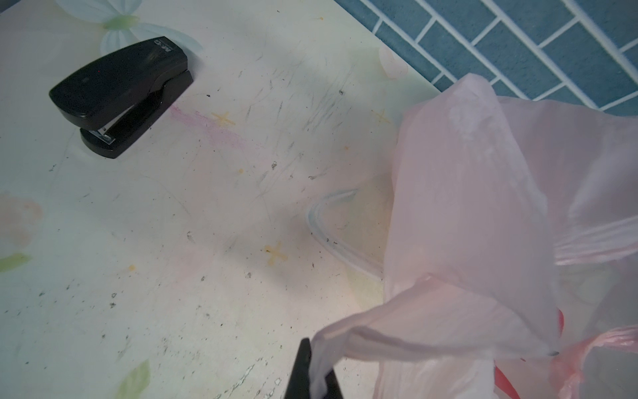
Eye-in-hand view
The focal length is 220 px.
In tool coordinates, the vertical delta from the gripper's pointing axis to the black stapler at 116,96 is 3.5 in up.
